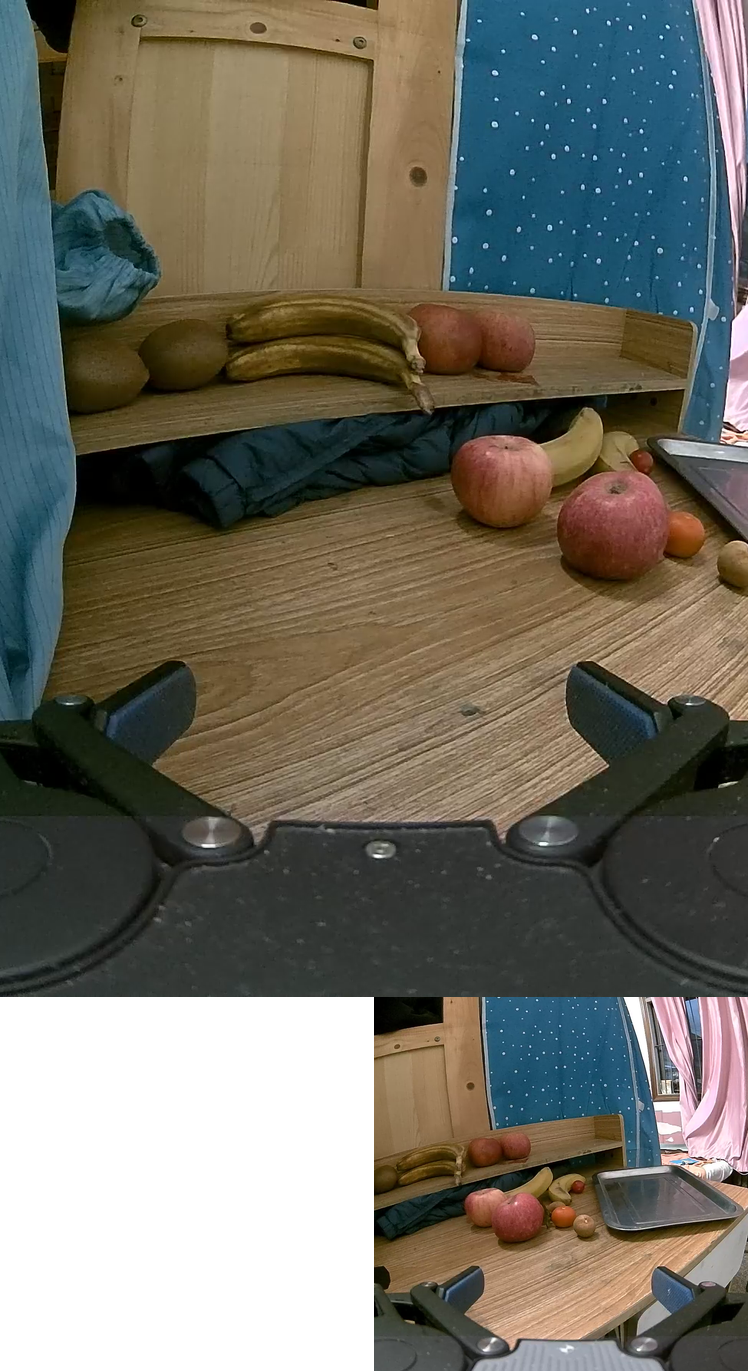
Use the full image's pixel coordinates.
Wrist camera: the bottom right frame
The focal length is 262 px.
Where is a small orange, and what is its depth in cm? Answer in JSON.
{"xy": [563, 1215], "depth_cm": 35.2}
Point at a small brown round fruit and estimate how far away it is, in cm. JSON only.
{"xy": [583, 1225], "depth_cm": 31.6}
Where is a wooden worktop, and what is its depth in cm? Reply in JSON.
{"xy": [565, 1278], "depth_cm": 24.7}
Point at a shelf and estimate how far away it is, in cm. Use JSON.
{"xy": [565, 1153], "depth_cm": 55.9}
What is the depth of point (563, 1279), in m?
0.245
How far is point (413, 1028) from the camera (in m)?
0.393
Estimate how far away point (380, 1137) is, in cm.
43.2
